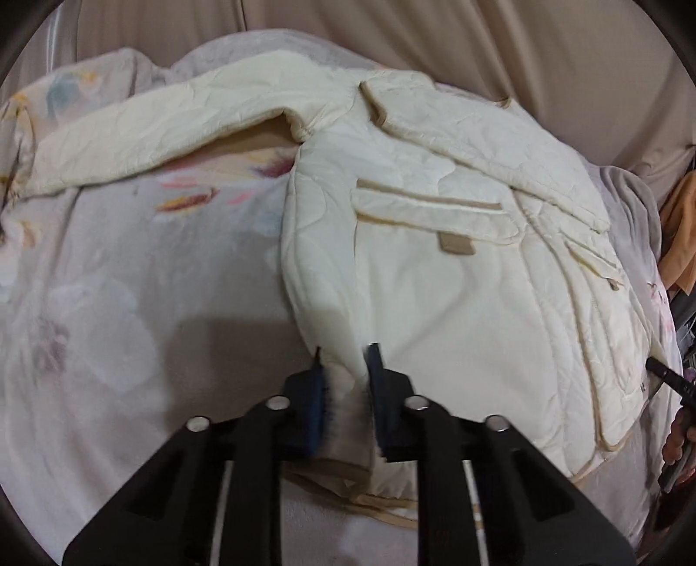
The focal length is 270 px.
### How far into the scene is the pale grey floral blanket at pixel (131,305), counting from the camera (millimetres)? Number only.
137

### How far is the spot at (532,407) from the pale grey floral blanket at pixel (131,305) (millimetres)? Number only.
269

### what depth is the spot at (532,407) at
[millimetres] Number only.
127

